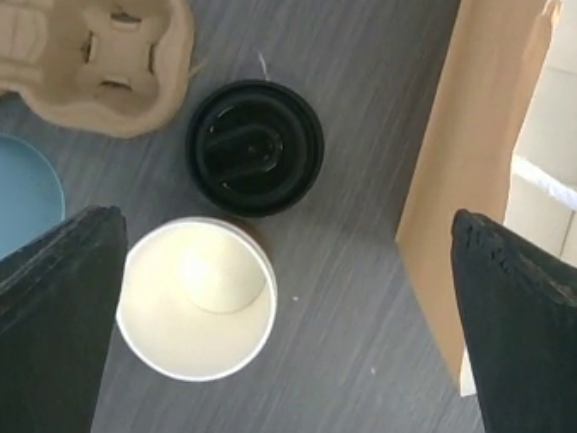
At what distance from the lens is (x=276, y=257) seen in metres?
0.47

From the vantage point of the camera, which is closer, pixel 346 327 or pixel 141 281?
pixel 141 281

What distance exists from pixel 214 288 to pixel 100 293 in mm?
284

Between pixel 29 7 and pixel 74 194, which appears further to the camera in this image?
pixel 74 194

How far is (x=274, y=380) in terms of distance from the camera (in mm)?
483

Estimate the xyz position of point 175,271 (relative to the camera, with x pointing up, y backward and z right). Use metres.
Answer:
(-0.031, -0.397, -0.065)

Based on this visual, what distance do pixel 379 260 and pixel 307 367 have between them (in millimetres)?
89

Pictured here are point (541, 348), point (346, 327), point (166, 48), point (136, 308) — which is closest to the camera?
point (541, 348)

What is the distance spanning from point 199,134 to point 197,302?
0.338ft

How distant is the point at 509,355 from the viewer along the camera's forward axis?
0.372 ft

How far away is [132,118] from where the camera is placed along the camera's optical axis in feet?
1.34

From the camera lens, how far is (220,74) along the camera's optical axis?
1.500ft

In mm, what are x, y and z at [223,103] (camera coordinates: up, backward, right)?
(71, -419, -41)

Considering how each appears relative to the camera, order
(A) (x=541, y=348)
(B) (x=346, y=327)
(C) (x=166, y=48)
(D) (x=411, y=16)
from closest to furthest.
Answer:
(A) (x=541, y=348) < (C) (x=166, y=48) < (D) (x=411, y=16) < (B) (x=346, y=327)

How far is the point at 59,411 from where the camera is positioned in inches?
4.50

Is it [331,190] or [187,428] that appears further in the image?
[187,428]

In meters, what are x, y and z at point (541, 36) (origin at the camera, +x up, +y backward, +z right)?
(0.053, -0.193, 0.075)

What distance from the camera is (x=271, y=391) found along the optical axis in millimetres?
484

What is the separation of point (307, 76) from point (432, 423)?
0.25 m

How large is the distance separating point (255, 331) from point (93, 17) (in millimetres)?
233

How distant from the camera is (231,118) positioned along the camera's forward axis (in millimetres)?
420

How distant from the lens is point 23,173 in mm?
435

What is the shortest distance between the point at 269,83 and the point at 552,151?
0.20m
